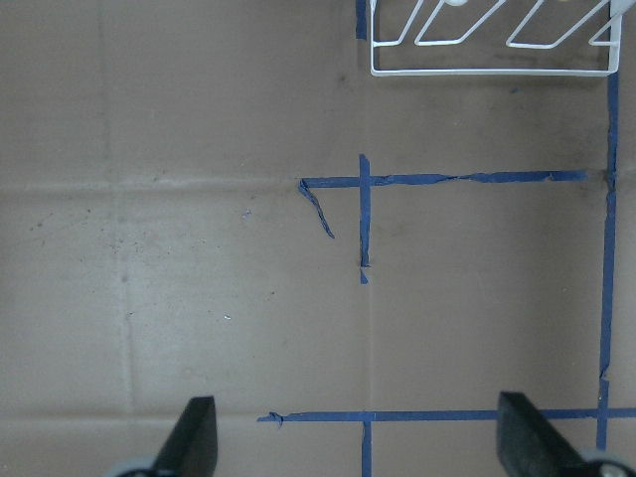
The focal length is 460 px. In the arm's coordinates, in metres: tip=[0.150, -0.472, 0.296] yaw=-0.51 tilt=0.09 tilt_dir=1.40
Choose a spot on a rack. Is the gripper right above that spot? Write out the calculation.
Rack: pixel (486, 71)
Spot straight below the gripper: (342, 288)
Offset right in the image ≈ 0.141 m
Offset up in the image ≈ 0.207 m
Image right, in the arm's axes = (cos(yaw), sin(yaw)) = (cos(-0.51), sin(-0.51)) = (0.873, -0.488)
Image up, in the arm's axes = (-sin(yaw), cos(yaw)) = (0.488, 0.873)
Move = offset right × image right + offset up × image up = 0.141 × (0.873, -0.488) + 0.207 × (0.488, 0.873) = (0.224, 0.112) m
New position = tip + move = (0.150, -0.472) + (0.224, 0.112) = (0.374, -0.360) m
Distance to move = √(0.224² + 0.112²) = 0.250 m
Lined up (within 0.02 m)? 0.250 ≥ 0.02, so no
